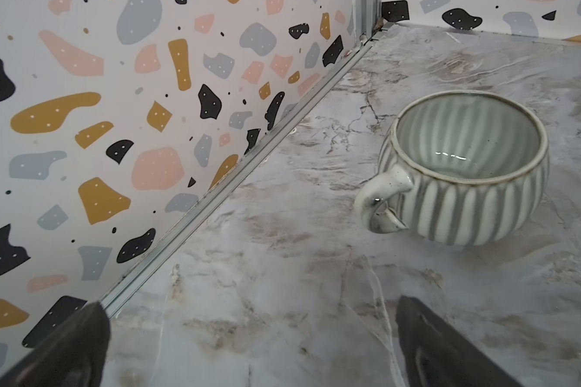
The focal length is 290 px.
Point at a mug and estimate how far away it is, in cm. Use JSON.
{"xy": [462, 168], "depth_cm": 23.9}
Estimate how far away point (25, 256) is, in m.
0.266
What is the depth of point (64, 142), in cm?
25.7
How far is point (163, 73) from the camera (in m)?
0.299
